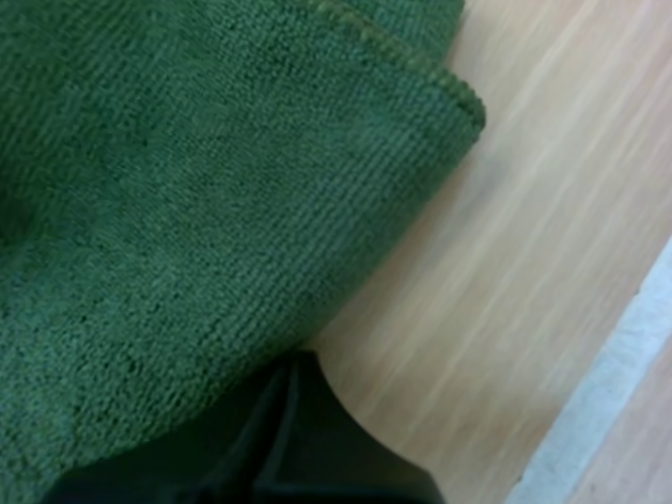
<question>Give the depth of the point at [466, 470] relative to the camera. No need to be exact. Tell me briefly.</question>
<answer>Roughly 109 mm from the viewpoint.</answer>
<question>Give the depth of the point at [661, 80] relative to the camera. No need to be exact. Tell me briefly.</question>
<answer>Roughly 108 mm from the viewpoint.</answer>
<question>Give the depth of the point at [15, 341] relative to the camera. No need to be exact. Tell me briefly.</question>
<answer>Roughly 101 mm from the viewpoint.</answer>
